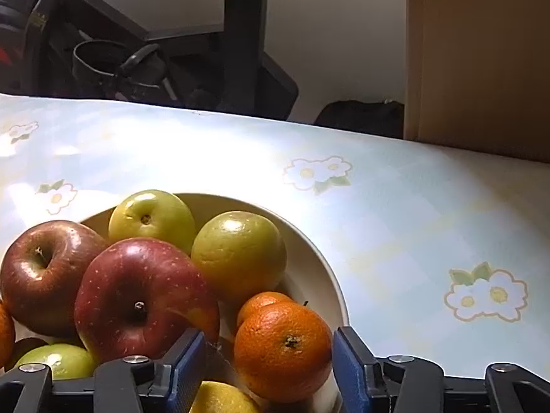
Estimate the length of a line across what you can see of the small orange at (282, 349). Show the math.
Physical size ≈ 3.7 cm
Endpoints: (282, 302), (282, 402)
Apparent size = 402 − 302 = 100 px
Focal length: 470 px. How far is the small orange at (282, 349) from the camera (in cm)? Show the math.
Distance = focal length × physical size / apparent size = 470 × 3.7 / 100 = 17.4 cm
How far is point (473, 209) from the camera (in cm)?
27.3
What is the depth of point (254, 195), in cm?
30.8
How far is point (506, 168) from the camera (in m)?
0.295
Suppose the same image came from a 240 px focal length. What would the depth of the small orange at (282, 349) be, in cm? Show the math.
Distance = focal length × physical size / apparent size = 240 × 3.7 / 100 = 8.9 cm
